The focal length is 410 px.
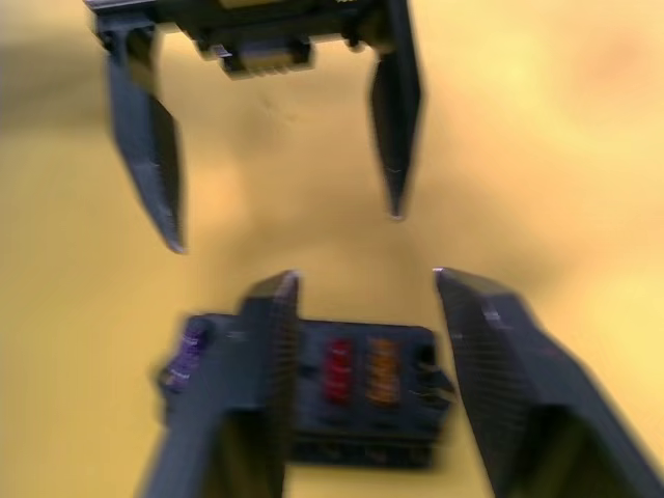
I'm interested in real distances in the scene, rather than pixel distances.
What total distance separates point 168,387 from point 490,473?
0.340 ft

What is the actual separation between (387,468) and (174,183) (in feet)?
0.412

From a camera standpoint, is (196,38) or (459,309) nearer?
(459,309)

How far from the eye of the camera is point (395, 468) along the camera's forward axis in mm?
142

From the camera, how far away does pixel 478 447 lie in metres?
0.078

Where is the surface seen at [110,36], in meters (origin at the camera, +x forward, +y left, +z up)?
(0.134, 0.073, 0.069)

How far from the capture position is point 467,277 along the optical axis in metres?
0.094

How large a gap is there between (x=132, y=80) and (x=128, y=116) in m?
0.012

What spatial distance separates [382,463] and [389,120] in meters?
0.117

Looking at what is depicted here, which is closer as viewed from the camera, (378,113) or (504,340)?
(504,340)

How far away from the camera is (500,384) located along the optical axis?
0.069m

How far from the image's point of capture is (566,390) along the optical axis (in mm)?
62

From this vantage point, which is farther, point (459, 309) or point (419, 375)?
point (419, 375)

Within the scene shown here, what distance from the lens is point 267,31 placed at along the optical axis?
0.139m

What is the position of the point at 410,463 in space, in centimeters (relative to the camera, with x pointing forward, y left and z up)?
(14.1, -2.8, -7.7)

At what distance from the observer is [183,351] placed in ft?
0.423

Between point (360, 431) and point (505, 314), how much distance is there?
0.077m

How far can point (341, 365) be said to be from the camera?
0.137 m

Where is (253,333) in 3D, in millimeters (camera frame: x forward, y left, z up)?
(71, 13, -15)

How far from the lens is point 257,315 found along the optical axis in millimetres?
75
